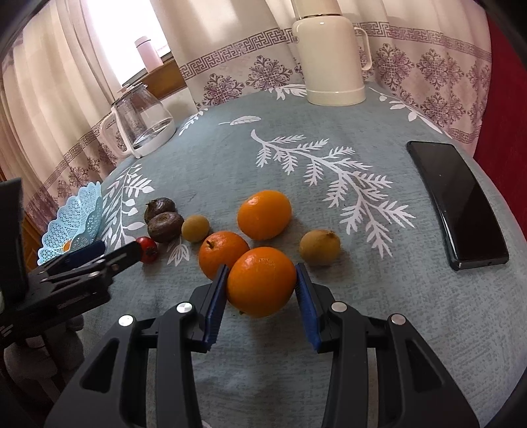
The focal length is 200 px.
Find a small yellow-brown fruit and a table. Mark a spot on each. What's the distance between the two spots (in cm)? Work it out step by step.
Small yellow-brown fruit: at (319, 246), depth ≈ 12.7 cm
Table: at (406, 291), depth ≈ 10.3 cm
Gap in the image plane ≈ 6.6 cm
Depth gap = 12.7 - 10.3 = 2.4 cm
Total distance = √(gap in the image plane² + depth gap²) = √(6.6² + 2.4²) = 7.0 cm
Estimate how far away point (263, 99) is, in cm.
43.4
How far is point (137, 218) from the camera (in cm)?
26.1
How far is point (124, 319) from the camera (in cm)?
6.1
